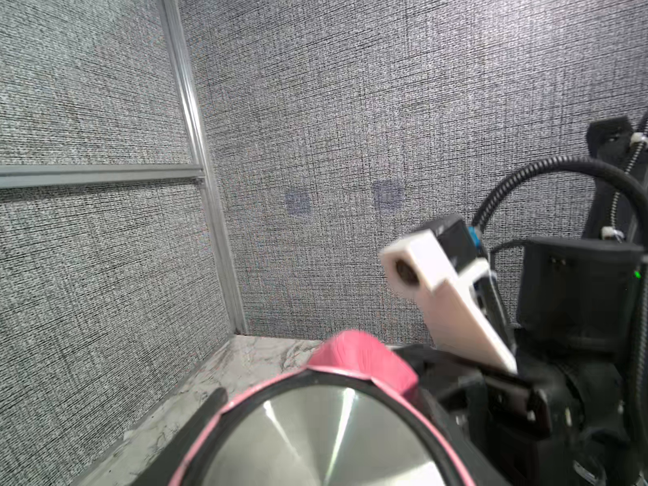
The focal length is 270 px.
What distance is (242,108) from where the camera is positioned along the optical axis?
0.702 meters

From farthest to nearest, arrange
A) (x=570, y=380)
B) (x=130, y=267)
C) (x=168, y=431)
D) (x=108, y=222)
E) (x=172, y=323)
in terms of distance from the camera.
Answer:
(x=172, y=323) → (x=130, y=267) → (x=108, y=222) → (x=168, y=431) → (x=570, y=380)

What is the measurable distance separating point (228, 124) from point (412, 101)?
464mm

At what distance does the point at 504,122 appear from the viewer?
21.85 inches

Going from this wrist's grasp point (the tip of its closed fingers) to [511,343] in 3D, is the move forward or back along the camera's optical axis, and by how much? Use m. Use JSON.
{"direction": "forward", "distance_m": 0.061}

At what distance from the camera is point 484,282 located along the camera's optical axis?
0.165 metres

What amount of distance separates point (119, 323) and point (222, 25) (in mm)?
692

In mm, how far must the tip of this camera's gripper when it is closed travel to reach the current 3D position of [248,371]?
619

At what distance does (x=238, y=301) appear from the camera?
2.777 ft

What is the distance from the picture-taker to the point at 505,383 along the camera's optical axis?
0.145 meters

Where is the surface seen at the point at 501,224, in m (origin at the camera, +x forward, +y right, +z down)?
(0.600, 0.382, -0.036)

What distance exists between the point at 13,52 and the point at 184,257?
44.7cm

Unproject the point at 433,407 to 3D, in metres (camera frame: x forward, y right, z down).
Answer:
(0.083, 0.033, 0.047)

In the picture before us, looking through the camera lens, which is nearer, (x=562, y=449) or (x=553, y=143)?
(x=562, y=449)

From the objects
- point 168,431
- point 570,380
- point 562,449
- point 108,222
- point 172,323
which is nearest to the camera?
point 562,449

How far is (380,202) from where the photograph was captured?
0.659m

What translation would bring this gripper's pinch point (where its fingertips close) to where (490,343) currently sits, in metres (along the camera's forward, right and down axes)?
(0.052, 0.091, -0.002)

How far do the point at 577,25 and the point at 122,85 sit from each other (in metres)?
0.883

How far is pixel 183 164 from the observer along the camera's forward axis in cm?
69.1

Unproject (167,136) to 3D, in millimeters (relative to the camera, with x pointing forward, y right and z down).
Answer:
(680, -398, -253)

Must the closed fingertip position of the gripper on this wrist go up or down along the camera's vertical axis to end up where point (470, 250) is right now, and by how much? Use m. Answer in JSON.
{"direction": "up", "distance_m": 0.048}

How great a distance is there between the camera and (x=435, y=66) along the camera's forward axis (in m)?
0.565

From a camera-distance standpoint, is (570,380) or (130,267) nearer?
(570,380)

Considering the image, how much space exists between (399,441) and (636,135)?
31.5 cm

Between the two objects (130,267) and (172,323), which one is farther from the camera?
(172,323)

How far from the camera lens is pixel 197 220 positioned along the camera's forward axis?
0.755 metres

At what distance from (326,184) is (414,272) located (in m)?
0.554
